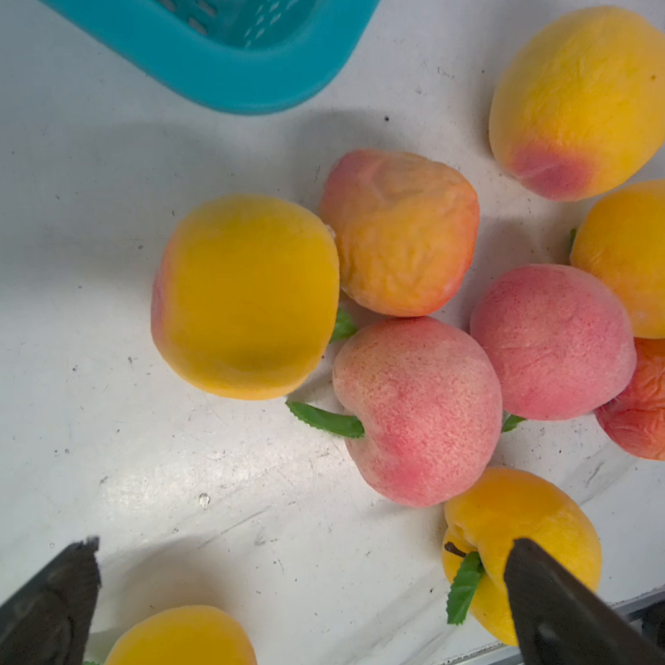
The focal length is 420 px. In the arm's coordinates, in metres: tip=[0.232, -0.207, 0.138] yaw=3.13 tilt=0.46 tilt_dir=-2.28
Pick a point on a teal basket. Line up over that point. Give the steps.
Teal basket: at (186, 33)
Spot straight below the gripper: (216, 397)
Error right in the picture ≈ -0.018 m
Error up in the picture ≈ 0.111 m
Picture right, in the arm's axes = (cos(yaw), sin(yaw)) = (cos(3.13), sin(3.13)) = (-1.000, 0.012)
Picture up, in the arm's axes = (-sin(yaw), cos(yaw)) = (-0.012, -1.000)
Move = error right * picture right + error up * picture up = -0.018 * (-1.000, 0.012) + 0.111 * (-0.012, -1.000) = (0.017, -0.111) m
Goal = tip + move = (0.232, -0.207) + (0.017, -0.111) = (0.249, -0.318) m
Distance to move = sqrt(0.017^2 + (-0.111)^2) = 0.112 m
Lined up already (within 0.02 m)? 0.112 >= 0.02, so no
